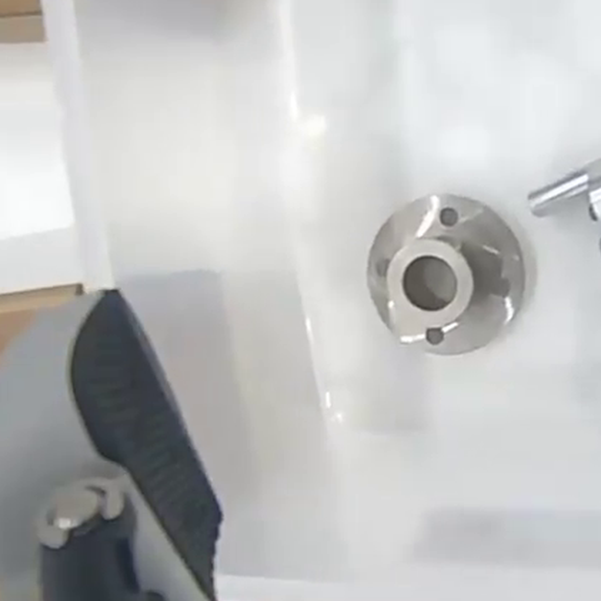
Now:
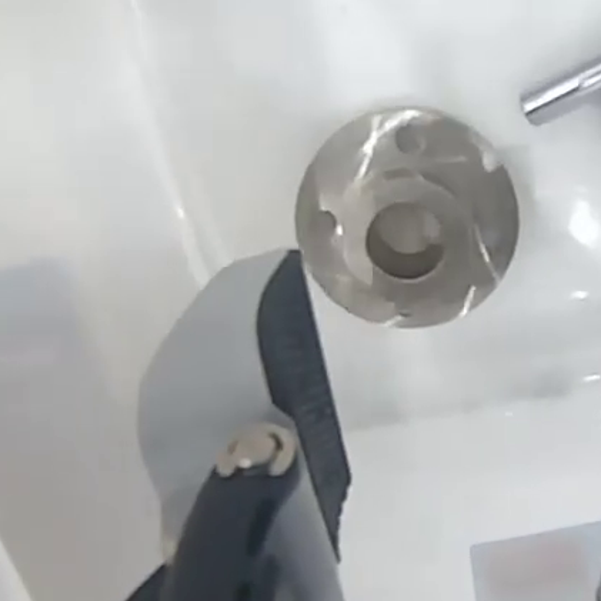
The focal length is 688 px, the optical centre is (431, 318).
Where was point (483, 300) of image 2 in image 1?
[493, 340]
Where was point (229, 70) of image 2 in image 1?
[342, 159]
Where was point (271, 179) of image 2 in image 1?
[359, 232]
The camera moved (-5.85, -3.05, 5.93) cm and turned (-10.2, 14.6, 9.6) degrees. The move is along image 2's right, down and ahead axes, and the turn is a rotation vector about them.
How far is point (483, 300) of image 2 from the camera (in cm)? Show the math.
Same point in image 1: (493, 340)
Lens distortion: small
Corrected for the turn = (493, 340) rotated by (10.2, -14.6, -9.6) degrees = (309, 220)
Disparity in x = 309 − 483 = -174 px
Pixels from centre = 309 − 431 = -122 px
Depth = (focal length × move right − pixels from centre × move ahead) / disparity = (688 × (-5.85) − (-122) × 5.93) / (-174) = (-4024.8 − (-723.46)) / (-174) = -3301.34 / (-174) = 19.0 cm
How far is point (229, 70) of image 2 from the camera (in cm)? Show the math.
Same point in image 1: (342, 159)
Lens distortion: small
Corrected for the turn = (342, 159) rotated by (10.2, -14.6, -9.6) degrees = (101, 41)
Disparity in x = 101 − 229 = -128 px
Pixels from centre = 101 − 431 = -330 px
Depth = (focal length × move right − pixels from centre × move ahead) / disparity = (688 × (-5.85) − (-330) × 5.93) / (-128) = (-4024.8 − (-1956.9)) / (-128) = -2067.9 / (-128) = 16.2 cm
